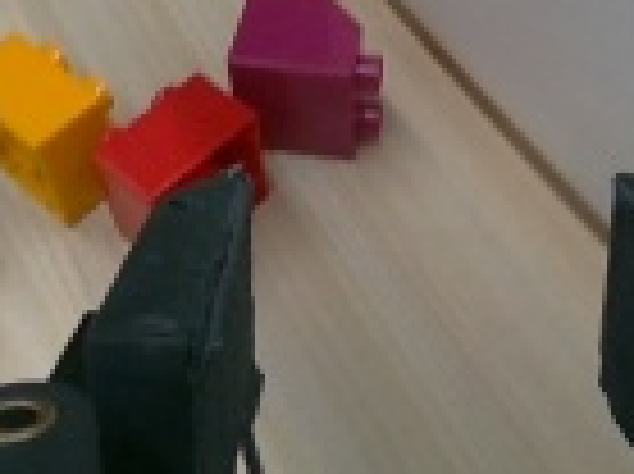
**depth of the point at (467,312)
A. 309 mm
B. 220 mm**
B.

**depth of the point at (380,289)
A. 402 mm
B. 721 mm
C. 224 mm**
C.

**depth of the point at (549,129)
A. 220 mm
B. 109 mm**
A.

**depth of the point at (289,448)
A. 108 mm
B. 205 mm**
B.

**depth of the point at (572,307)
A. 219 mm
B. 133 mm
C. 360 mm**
A.

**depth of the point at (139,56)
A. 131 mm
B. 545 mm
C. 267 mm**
C.

